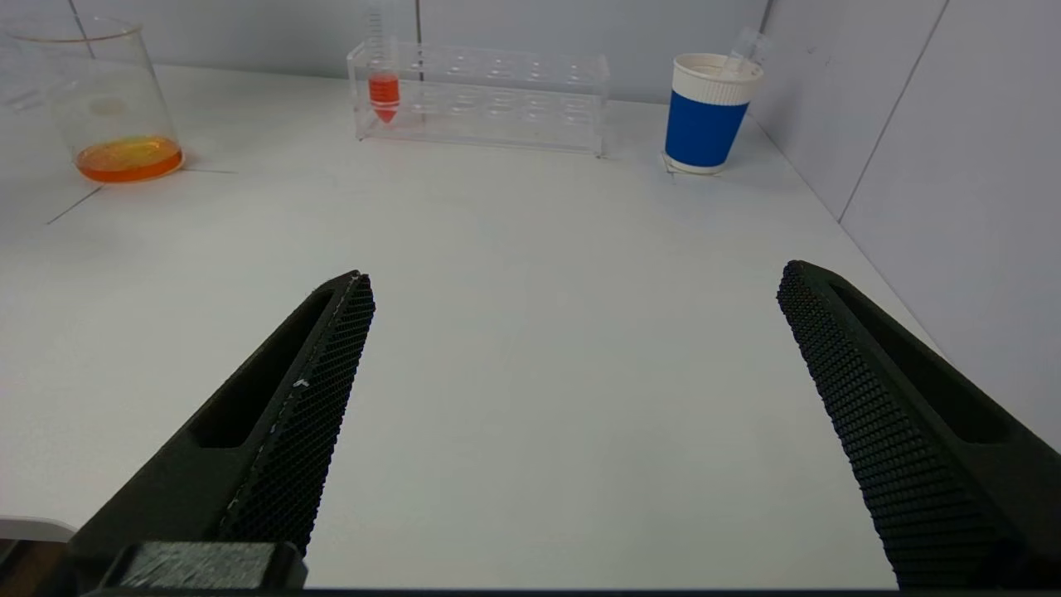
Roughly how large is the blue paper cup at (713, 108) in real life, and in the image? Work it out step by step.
Physical span ≈ 11.0 cm
Edge pixels: (707, 173), (719, 55)
Span in pixels = √((719 - 707)² + (173 - 55)²) = 119 px
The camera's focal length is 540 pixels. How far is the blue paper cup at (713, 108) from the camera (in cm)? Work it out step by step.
Distance = focal length · physical span / span in pixels = 540 · 11.0 / 119 = 49.9 cm
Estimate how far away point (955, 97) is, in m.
0.336
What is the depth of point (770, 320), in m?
0.345
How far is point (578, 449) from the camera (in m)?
0.257
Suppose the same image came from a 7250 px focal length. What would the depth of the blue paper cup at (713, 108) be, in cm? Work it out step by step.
Distance = focal length · physical span / span in pixels = 7250 · 11.0 / 119 = 670.2 cm
